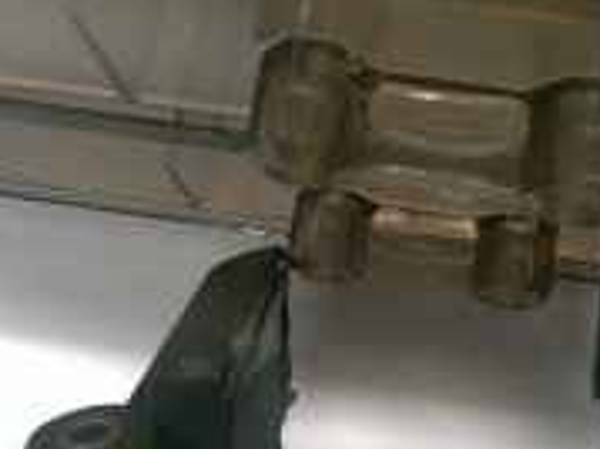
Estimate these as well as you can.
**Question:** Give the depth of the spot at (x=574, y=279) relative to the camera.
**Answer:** The spot at (x=574, y=279) sits about 4.4 in away.

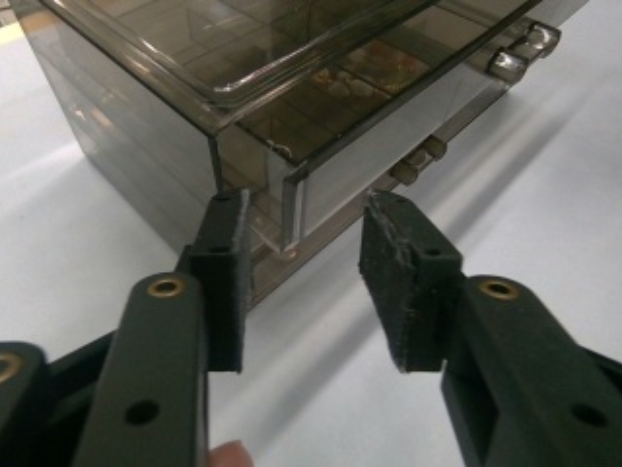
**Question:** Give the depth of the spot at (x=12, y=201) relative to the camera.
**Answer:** The spot at (x=12, y=201) sits about 8.1 in away.

